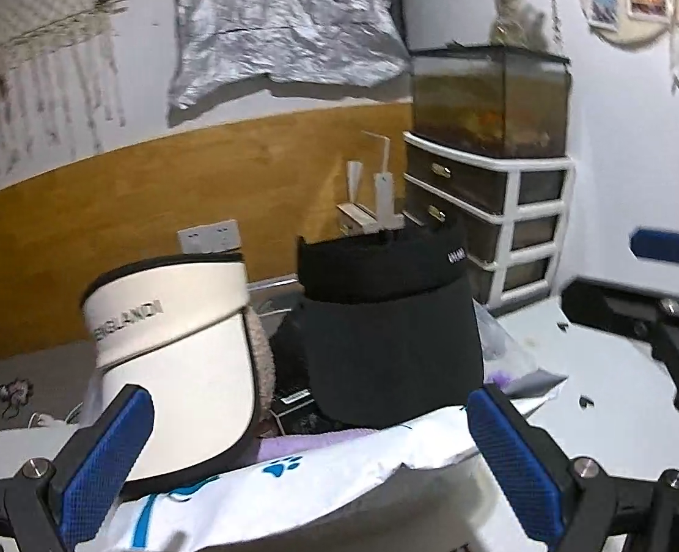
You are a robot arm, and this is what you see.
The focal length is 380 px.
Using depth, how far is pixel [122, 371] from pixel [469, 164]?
Roughly 24.5 inches
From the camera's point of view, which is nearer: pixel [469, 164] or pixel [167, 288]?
Pixel [167, 288]
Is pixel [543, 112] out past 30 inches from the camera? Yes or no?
No
